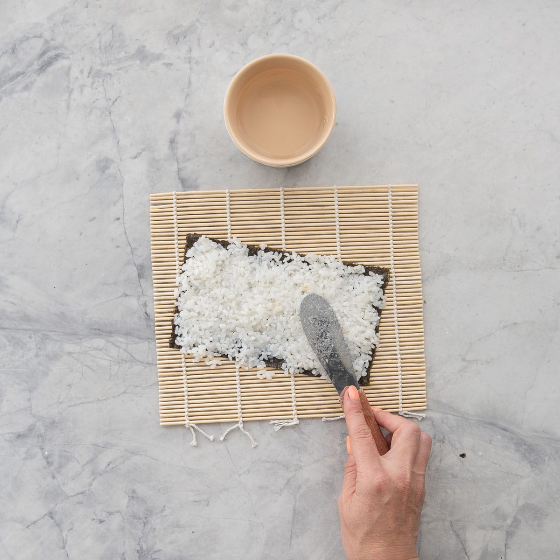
point (x=20, y=53) distance from lens: 0.695 meters
the metal spatula at (x=335, y=355) distance to camera: 0.651 meters
Distance (the bamboo sushi mat at (x=302, y=236), the beige bowl at (x=279, y=110)): 0.115 meters
point (x=20, y=53) / the sushi rice at (x=269, y=306) distance: 0.332 meters
the beige bowl at (x=279, y=110) depth estimate: 0.658 meters
depth of the sushi rice at (x=269, y=306): 0.665 meters
